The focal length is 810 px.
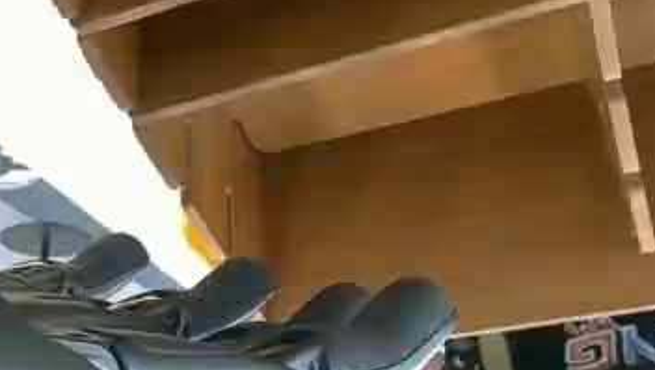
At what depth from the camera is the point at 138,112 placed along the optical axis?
160 mm

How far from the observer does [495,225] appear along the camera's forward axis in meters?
0.198

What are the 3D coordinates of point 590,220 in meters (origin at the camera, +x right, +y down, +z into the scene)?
(0.057, 0.007, 0.190)

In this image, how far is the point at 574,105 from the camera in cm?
20.1

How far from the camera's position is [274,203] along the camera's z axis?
220mm

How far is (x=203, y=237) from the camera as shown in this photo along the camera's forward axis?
18.4 cm

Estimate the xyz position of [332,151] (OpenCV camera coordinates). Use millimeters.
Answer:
(1, -9, 220)

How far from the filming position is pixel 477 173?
204 mm

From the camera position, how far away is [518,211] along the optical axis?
19.7 centimetres

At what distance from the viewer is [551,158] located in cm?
19.8

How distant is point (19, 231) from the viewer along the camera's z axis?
8.194ft
